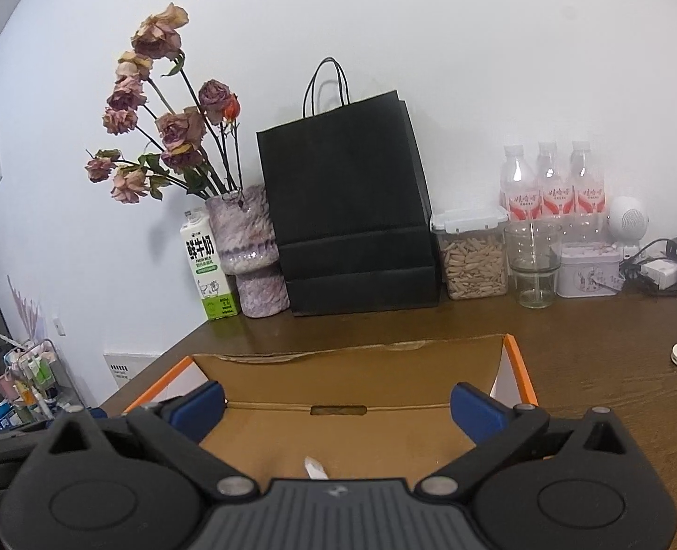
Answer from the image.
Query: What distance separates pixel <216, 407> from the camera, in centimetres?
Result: The depth is 11.8 cm.
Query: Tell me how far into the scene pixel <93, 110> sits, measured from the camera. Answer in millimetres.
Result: 784 mm.
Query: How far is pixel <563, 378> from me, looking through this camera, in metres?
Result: 0.284 m, roughly.
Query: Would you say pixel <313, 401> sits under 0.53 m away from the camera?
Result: Yes
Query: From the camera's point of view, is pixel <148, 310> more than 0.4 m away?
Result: Yes
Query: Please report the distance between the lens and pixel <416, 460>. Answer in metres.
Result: Approximately 0.247 m.
